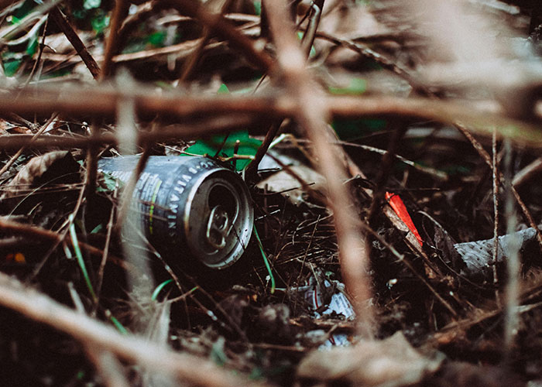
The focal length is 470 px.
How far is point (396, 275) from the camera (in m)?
0.251
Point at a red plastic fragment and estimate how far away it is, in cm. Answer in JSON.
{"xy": [403, 214], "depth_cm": 30.6}
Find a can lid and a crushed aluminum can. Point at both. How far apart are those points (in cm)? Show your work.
Can lid: pixel (218, 218), depth ≈ 26.4 cm
Crushed aluminum can: pixel (190, 207), depth ≈ 24.2 cm
Offset across the image ≈ 1.4 cm
Depth offset = 26.4 − 24.2 = 2.2 cm
Distance = √(offset across the image² + depth offset²) = √(1.4² + 2.2²) = 2.6 cm
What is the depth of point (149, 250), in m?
0.245
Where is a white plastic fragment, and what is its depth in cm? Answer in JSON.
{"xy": [485, 251], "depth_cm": 28.3}
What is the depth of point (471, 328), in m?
0.217
